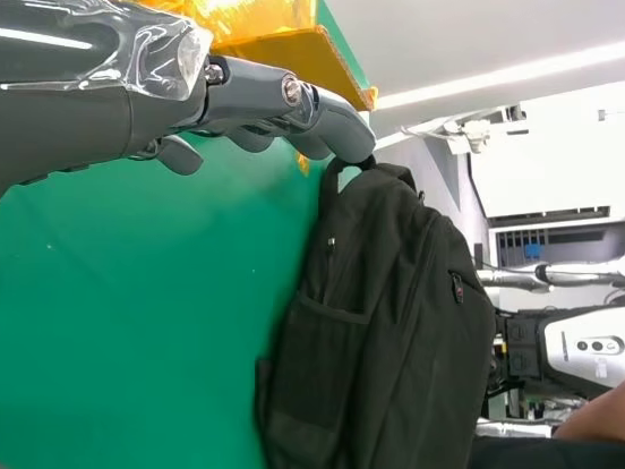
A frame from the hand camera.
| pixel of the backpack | (384, 337) |
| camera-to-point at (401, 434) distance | 19 inches |
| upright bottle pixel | no upright bottle in view |
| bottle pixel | not in the image |
